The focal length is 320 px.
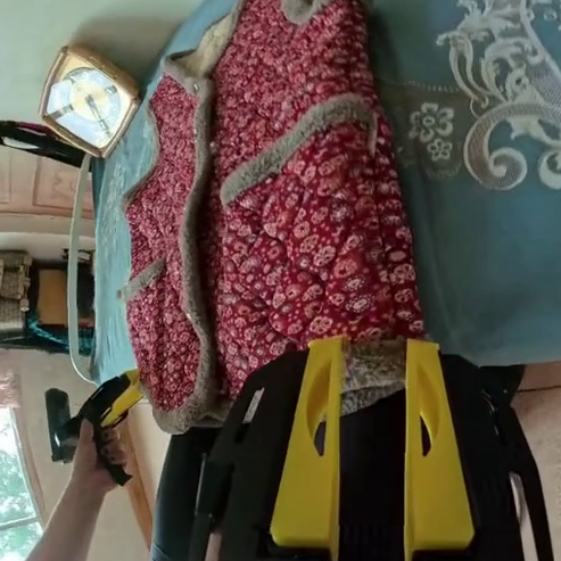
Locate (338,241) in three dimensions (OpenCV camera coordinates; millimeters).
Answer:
(36, -25, 202)

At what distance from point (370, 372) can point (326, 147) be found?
15.2 cm

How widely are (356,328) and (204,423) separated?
0.906ft

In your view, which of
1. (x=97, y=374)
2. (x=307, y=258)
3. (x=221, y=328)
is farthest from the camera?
(x=97, y=374)

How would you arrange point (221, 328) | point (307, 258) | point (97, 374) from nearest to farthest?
1. point (307, 258)
2. point (221, 328)
3. point (97, 374)

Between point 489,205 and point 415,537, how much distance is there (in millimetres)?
197

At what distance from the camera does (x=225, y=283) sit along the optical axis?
1.034ft

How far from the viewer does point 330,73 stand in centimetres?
24.4

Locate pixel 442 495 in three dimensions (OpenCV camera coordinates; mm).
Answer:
(33, 46, 52)

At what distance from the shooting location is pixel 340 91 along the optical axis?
0.234 m

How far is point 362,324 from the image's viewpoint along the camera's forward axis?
0.611 feet

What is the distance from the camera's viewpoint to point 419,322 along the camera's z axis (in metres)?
0.179

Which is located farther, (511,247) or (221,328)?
(221,328)

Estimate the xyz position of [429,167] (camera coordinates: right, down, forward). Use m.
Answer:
(0.102, -0.086, 0.211)

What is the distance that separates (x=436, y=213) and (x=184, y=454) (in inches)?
16.59

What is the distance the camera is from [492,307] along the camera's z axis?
0.166 metres

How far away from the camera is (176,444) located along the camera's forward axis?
16.47 inches

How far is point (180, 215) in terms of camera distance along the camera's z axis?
436 mm

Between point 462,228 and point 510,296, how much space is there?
0.055m

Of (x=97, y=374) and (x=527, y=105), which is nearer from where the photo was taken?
(x=527, y=105)

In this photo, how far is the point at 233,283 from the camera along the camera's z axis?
298 mm

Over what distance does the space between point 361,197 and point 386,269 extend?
1.95 inches

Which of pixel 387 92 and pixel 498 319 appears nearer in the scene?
pixel 498 319
